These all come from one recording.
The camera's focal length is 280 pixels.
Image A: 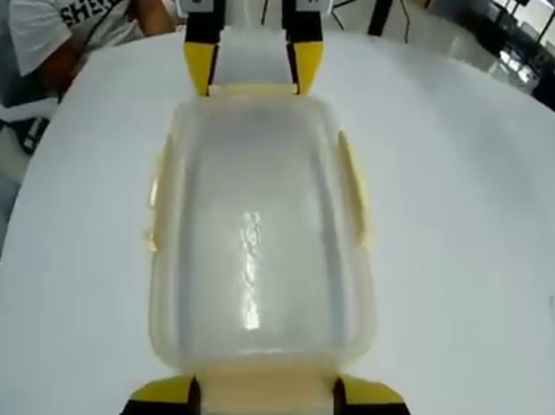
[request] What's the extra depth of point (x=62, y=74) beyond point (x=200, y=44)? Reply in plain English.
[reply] 253 mm.
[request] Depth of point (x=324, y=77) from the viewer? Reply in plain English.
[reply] Estimated at 307 mm.
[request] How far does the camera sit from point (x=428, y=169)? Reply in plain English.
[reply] Looks like 248 mm.
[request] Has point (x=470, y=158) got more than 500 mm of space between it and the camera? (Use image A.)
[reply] No.
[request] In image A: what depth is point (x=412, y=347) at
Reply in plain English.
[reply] Around 164 mm.
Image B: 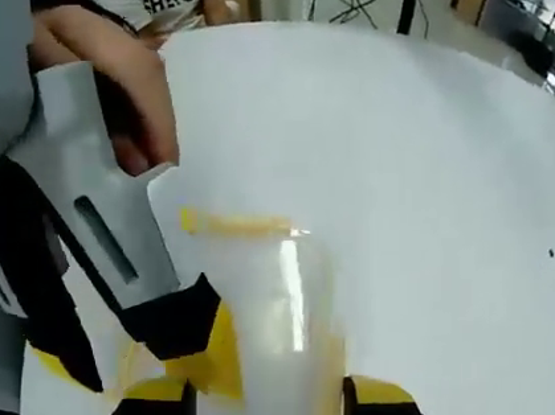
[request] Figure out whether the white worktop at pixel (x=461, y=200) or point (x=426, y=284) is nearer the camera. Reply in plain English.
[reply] The nearer one is point (x=426, y=284).
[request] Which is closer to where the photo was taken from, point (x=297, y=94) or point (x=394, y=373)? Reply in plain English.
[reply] Point (x=394, y=373) is in front.
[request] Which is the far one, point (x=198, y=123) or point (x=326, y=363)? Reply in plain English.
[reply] Looks like point (x=198, y=123).
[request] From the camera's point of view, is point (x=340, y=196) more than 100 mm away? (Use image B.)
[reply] Yes.
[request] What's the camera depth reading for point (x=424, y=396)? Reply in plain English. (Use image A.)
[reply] It's 145 mm away.
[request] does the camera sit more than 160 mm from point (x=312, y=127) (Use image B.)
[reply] Yes.
